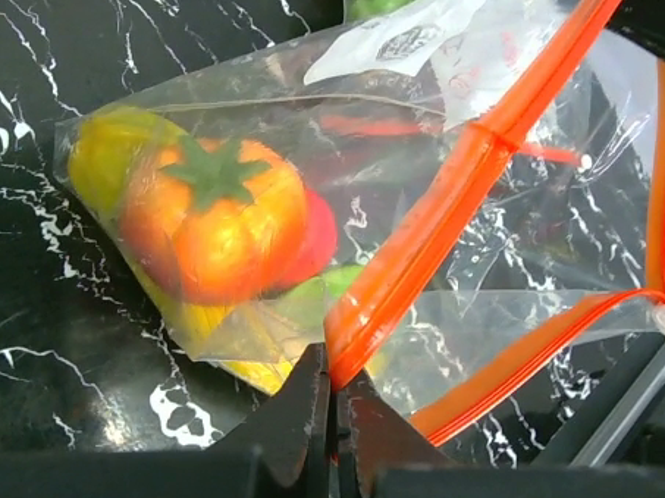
How far is the spot at x=128, y=266 from me, looking through this camera? Use mm.

Looks like 323 mm.

camera to the spot at x=617, y=441 distance pls
Use mm.

The camera is 484 mm from the spot at x=617, y=441.

What is the distance between the camera and the spot at x=128, y=476? Use mm.

The camera is 33 mm from the spot at x=128, y=476.

Which is the more distant of the spot at x=355, y=388 and the spot at x=489, y=485?

The spot at x=355, y=388.

What is the distance between the camera and the spot at x=106, y=282? Use mm.

Roughly 314 mm.

What distance is the spot at x=55, y=56 from the camera at? Use mm.

Looks like 337 mm.

If you measured straight from the spot at x=489, y=485 to the spot at x=355, y=388 with a ruler, what would you get? Use mm.

Around 80 mm, point to point.

